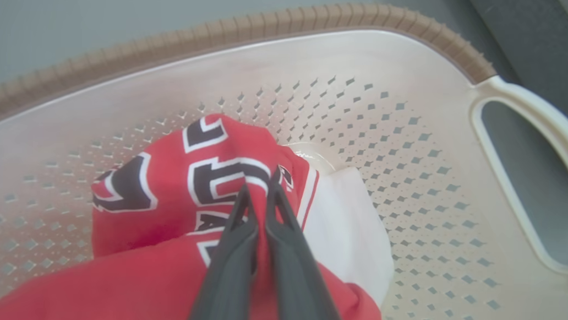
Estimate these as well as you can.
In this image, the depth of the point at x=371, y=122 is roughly 20.1 centimetres.
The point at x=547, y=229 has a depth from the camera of 33.4 centimetres.
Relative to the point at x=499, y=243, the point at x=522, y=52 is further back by 11.7 centimetres.
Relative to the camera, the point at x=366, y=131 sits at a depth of 20.8 centimetres.
